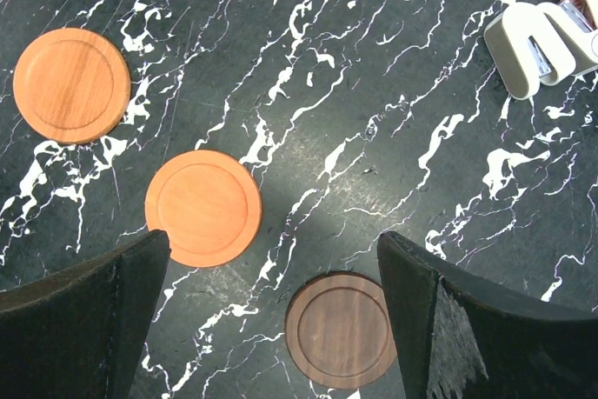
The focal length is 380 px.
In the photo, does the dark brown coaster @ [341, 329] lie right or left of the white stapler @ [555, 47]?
Left
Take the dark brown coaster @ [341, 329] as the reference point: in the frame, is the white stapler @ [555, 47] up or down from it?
Up
